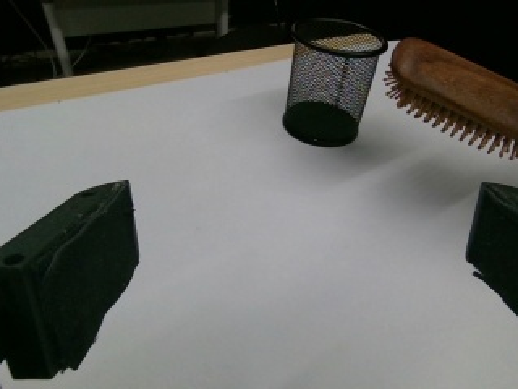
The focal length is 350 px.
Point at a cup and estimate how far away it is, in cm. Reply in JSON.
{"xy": [316, 127], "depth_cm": 34.9}
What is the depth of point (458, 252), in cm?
27.5
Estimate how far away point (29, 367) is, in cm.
6.2
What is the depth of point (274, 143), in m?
0.356
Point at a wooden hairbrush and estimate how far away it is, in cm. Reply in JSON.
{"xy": [465, 99], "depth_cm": 24.8}
